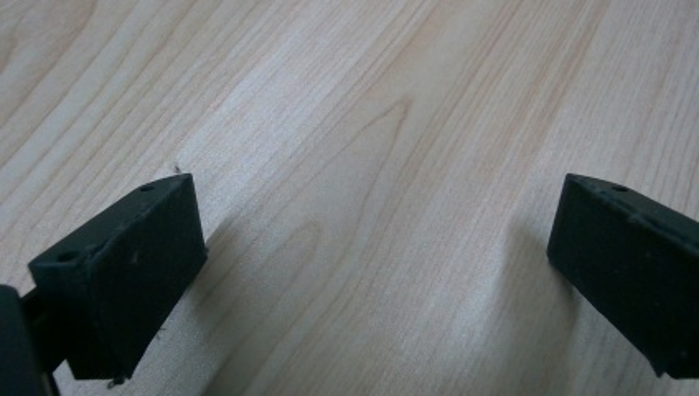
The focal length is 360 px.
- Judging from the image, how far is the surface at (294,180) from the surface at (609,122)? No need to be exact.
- Straight line: 4 inches.
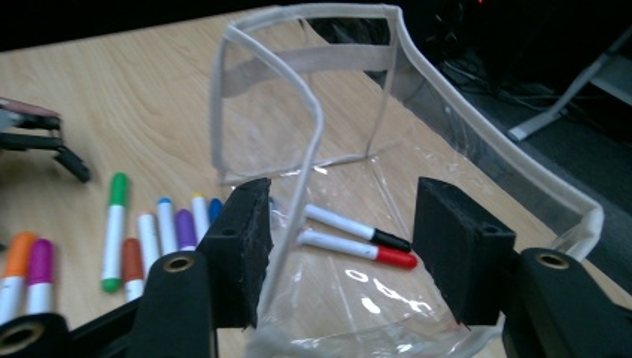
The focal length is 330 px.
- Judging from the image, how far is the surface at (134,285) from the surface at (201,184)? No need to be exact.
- Straight line: 5 inches.
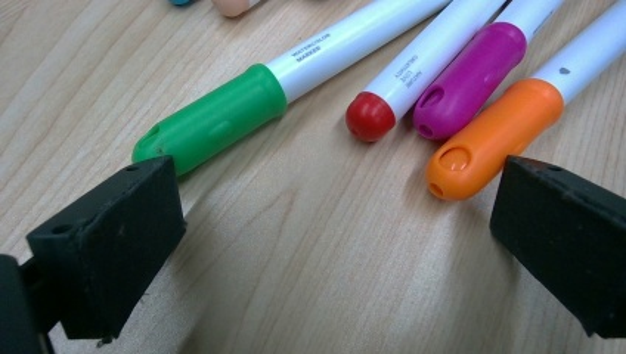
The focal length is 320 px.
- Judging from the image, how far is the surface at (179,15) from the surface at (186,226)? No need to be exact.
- Straight line: 3 inches.
